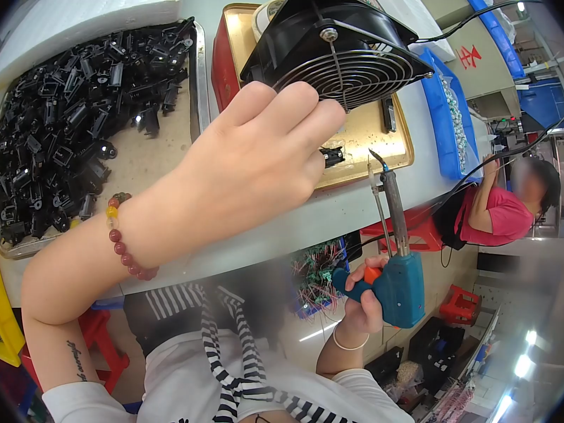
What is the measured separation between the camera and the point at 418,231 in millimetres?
953

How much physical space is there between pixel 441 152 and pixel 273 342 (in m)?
0.84

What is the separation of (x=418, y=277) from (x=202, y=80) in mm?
299

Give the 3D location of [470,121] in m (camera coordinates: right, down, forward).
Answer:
(0.612, -0.290, 0.457)

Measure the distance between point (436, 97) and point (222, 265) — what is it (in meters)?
0.59

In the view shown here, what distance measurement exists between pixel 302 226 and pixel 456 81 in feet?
2.50

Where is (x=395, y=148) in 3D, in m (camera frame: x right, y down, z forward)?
(0.153, -0.084, 0.255)

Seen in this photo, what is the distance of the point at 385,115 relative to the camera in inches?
9.57

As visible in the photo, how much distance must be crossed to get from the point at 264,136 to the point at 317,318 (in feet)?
2.54

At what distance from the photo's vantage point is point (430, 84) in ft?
1.28

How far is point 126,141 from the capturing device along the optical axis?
178 millimetres

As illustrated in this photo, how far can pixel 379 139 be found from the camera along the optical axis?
0.24 meters

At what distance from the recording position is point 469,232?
2.304 feet

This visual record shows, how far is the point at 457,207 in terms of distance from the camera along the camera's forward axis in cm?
75.3

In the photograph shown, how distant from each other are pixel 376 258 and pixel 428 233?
0.94 metres

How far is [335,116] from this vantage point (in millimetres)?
105

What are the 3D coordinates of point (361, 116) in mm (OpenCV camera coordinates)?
(96, -114, 231)

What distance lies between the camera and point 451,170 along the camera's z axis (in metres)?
0.39
